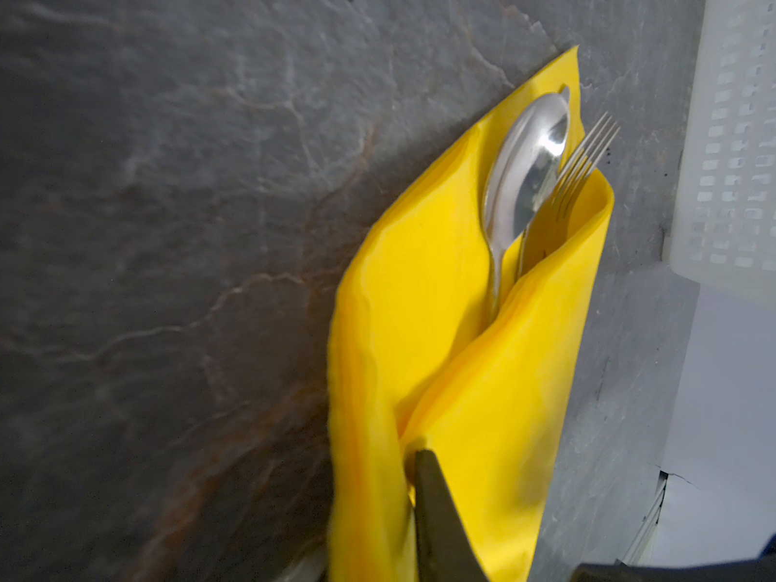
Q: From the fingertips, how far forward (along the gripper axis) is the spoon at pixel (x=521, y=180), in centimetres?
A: ~4.0 cm
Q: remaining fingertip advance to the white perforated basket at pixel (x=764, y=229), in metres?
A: ~0.146 m
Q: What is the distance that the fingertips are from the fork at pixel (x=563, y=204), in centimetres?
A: ~11.6 cm
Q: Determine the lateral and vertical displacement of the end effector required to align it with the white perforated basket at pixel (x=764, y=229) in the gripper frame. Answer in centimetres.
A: right: 24.8 cm; up: 2.2 cm
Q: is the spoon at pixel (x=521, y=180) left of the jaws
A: no
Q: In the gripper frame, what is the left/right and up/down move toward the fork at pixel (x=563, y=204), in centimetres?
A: right: 7.1 cm; up: 5.5 cm
